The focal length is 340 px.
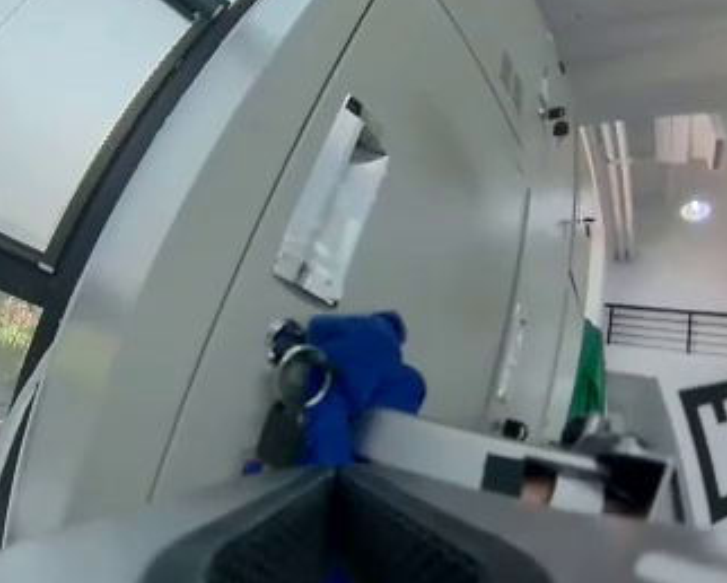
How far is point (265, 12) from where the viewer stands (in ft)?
0.469

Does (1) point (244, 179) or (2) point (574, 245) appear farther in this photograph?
(2) point (574, 245)

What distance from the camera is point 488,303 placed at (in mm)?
312

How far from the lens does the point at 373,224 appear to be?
186 millimetres

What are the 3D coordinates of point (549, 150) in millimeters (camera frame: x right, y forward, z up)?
(297, 492, 221)

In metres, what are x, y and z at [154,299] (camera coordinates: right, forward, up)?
(-0.071, 0.103, -0.003)

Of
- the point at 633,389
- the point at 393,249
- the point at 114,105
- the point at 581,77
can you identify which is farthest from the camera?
the point at 633,389

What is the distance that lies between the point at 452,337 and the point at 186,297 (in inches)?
8.03

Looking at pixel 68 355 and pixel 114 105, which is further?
pixel 114 105

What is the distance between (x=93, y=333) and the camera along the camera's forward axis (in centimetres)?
9.3

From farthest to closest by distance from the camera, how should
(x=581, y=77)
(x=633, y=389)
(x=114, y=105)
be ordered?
(x=633, y=389), (x=581, y=77), (x=114, y=105)

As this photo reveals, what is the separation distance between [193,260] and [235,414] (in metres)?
0.065

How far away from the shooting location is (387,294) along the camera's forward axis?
0.198 m

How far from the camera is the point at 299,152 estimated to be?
146mm

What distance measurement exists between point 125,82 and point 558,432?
1241 mm

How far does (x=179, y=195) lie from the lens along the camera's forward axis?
0.360 ft

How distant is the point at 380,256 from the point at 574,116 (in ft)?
2.751

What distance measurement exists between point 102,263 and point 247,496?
0.092 m

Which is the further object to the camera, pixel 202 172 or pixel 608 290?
pixel 608 290

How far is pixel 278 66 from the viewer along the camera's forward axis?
134 millimetres

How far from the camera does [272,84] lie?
0.437ft

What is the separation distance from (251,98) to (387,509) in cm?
15.4

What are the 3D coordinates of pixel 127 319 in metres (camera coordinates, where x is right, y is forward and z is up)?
(-0.078, 0.097, -0.009)
